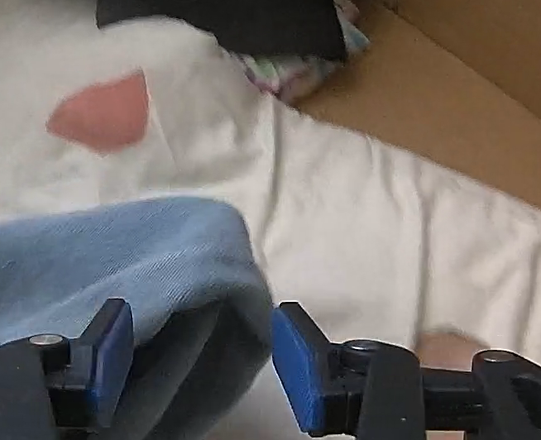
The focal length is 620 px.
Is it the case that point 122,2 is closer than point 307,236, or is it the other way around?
point 307,236

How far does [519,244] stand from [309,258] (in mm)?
137

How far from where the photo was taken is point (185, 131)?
0.425 m

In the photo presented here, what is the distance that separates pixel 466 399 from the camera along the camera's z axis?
89 mm

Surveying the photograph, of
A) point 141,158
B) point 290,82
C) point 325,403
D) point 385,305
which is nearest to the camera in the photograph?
point 325,403

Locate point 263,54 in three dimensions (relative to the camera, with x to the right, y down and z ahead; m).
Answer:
(-0.005, -0.131, 0.478)

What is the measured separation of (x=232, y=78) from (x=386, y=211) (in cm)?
14.9

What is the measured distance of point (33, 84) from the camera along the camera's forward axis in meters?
0.431

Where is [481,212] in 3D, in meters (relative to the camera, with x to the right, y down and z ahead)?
(0.140, -0.004, 0.393)

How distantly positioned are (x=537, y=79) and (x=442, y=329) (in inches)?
9.04

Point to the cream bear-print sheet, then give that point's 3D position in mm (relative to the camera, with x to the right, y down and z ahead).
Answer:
(351,204), at (54, -10, 407)

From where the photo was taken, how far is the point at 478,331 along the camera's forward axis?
34.8cm

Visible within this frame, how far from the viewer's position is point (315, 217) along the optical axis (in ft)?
1.328

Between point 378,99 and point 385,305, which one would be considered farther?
point 378,99

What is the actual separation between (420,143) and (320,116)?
8.4 centimetres

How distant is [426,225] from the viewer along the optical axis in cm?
39.0

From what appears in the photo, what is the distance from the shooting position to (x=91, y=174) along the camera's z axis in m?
0.413

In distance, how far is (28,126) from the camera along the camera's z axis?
1.385 ft
